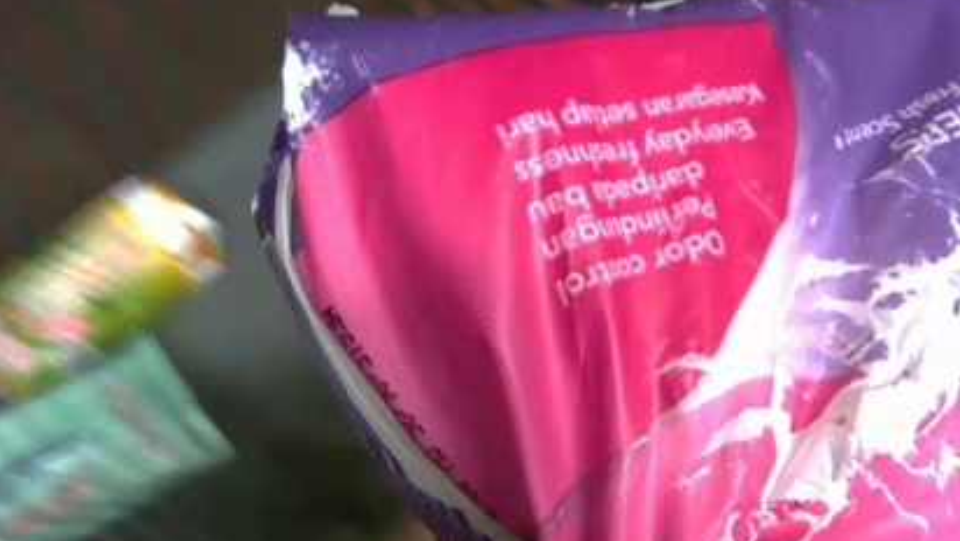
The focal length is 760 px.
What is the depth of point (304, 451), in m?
0.448
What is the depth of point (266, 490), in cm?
43.5
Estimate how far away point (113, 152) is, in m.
0.413
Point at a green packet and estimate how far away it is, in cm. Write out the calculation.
Location: (64, 460)
Edge pixels: (19, 403), (94, 530)
Size in pixels = √((94 - 19)² + (530 - 403)²) = 147 px
Real size ≈ 7.7 cm
Distance = focal length · real size / size in pixels = 760 · 7.7 / 147 = 39.8 cm
